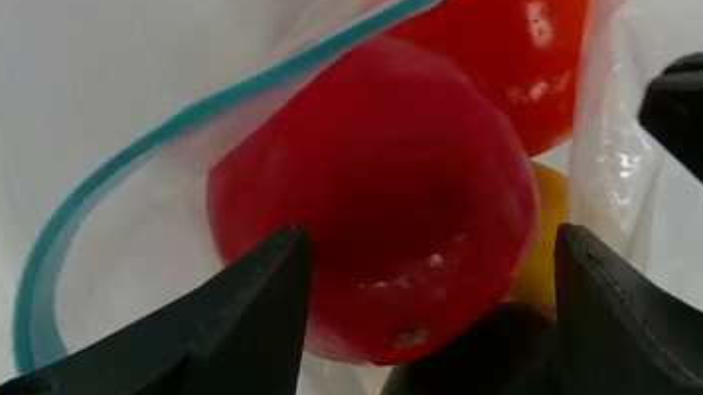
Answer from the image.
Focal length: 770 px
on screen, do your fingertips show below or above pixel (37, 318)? above
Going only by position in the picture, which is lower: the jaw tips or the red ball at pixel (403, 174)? the jaw tips
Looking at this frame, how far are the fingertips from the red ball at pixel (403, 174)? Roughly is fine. about 2 centimeters
